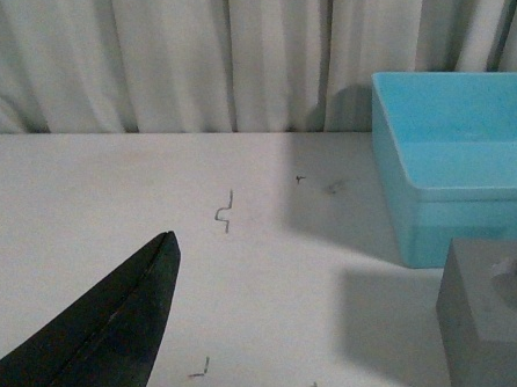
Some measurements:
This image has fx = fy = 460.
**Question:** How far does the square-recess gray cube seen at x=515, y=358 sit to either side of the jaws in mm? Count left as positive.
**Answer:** -116

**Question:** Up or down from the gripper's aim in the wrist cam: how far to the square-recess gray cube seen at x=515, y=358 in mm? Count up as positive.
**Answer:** -192

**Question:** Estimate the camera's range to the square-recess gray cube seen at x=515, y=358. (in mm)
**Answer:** 286

